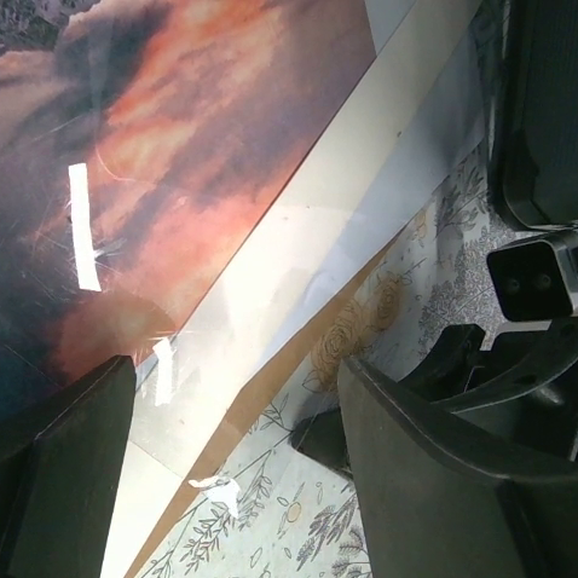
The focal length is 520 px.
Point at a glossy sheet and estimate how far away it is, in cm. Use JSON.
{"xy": [151, 123], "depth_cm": 14.7}
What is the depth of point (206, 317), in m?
0.172
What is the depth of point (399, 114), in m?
0.239
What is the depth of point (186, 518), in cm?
18.3
